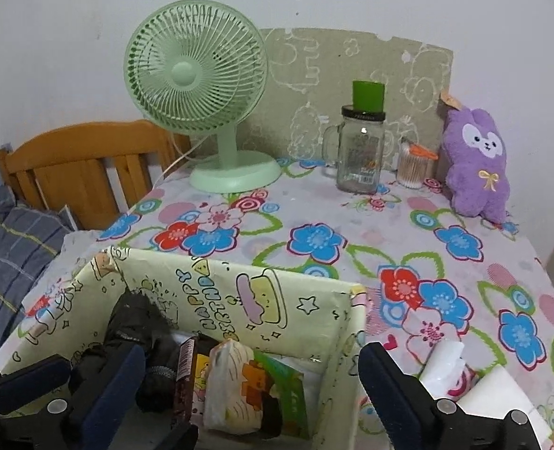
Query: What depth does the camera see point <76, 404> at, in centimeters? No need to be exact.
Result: 6 cm.
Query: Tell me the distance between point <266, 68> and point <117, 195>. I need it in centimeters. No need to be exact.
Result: 65 cm.
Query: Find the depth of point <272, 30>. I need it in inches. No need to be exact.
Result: 19 in.
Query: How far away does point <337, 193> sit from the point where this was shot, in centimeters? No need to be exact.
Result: 48 cm.
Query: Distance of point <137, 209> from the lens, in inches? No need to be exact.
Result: 18 in.
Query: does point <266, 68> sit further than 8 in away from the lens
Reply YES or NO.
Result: YES.
